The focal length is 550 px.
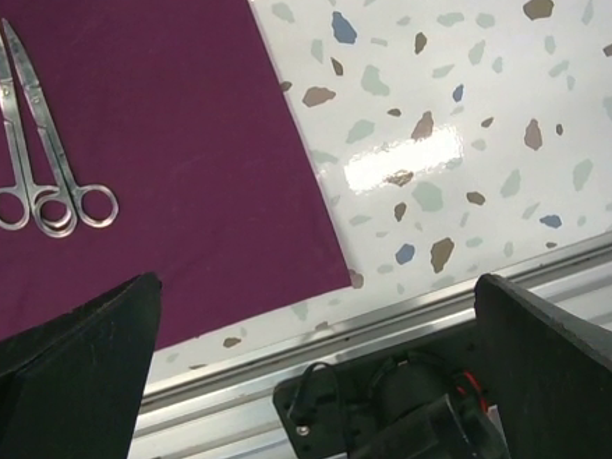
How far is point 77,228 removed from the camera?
14.66 inches

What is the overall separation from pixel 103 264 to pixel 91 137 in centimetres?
8.7

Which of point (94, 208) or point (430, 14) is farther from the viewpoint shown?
point (94, 208)

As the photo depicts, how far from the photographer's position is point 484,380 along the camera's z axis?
0.409 meters

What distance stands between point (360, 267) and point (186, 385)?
6.26 inches

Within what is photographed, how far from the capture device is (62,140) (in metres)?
0.354

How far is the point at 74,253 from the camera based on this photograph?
0.377 m

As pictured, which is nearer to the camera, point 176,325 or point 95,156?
point 95,156

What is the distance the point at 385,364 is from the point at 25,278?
0.260 m

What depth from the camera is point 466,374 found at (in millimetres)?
407

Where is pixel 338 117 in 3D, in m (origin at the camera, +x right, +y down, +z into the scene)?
(0.021, -0.073, 0.356)

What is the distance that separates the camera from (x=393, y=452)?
0.952 feet

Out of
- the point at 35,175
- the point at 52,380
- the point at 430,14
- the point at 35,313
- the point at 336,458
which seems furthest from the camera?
the point at 336,458

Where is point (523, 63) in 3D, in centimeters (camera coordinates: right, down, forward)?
(14.0, -10.7, 34.6)

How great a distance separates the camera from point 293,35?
1.115 ft

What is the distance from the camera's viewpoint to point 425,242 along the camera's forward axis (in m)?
0.383

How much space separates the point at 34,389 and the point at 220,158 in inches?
11.18

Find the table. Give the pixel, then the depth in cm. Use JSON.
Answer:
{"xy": [492, 60], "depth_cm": 34.6}
